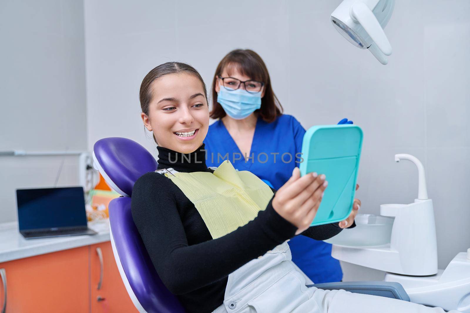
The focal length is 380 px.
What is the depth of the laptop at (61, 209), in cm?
180.3
